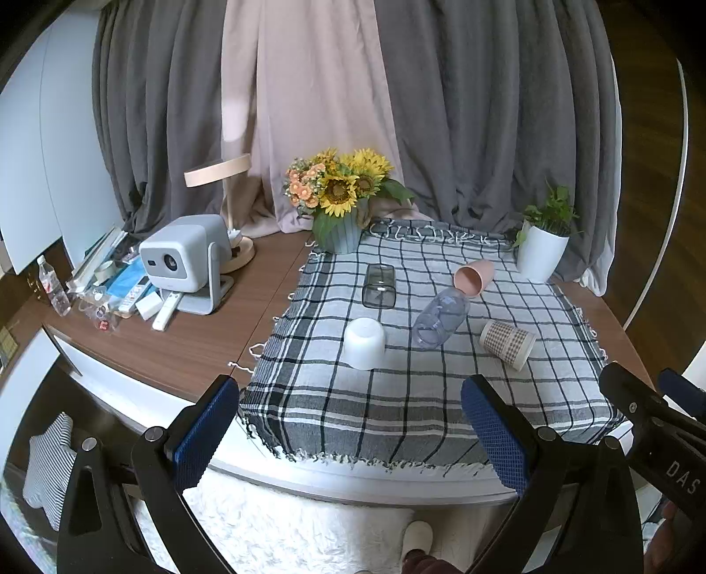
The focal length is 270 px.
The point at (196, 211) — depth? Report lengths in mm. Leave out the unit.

821

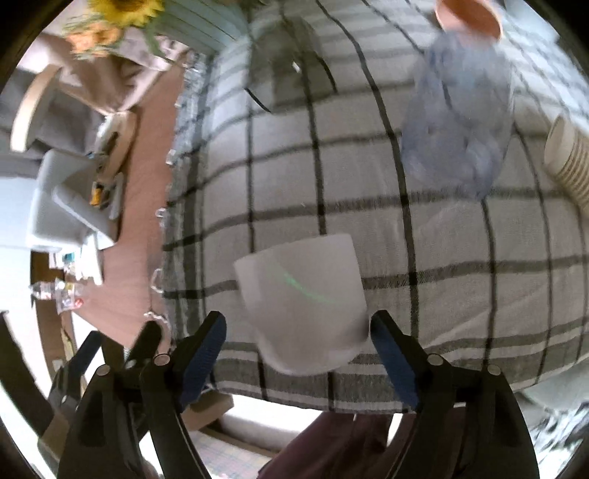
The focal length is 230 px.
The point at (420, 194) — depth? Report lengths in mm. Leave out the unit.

132

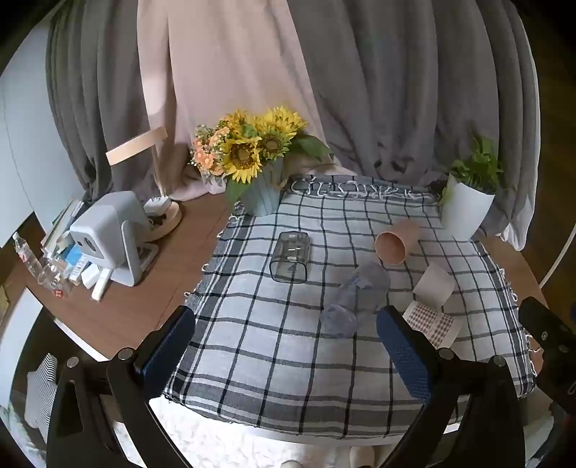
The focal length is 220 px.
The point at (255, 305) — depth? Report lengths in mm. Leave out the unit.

375

